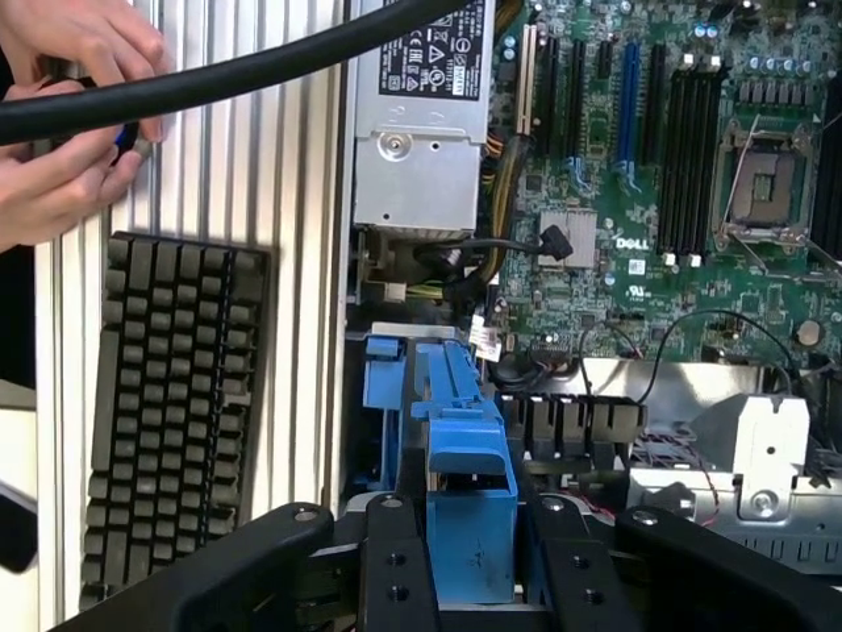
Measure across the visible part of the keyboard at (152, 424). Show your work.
True size ≈ 12.5 cm
Opposite edges: (95, 420), (255, 433)
Size in pixels = √((255 − 95)² + (433 − 420)²) = 161 px
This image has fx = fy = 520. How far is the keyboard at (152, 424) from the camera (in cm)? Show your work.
Distance from the camera = focal length × true size ÷ size in pixels = 520 × 12.5 ÷ 161 = 40.4 cm
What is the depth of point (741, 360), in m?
0.425
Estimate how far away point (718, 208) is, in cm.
41.4
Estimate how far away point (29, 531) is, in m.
0.574
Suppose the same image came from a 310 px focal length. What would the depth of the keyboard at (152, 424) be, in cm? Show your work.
Distance from the camera = focal length × true size ÷ size in pixels = 310 × 12.5 ÷ 161 = 24.1 cm
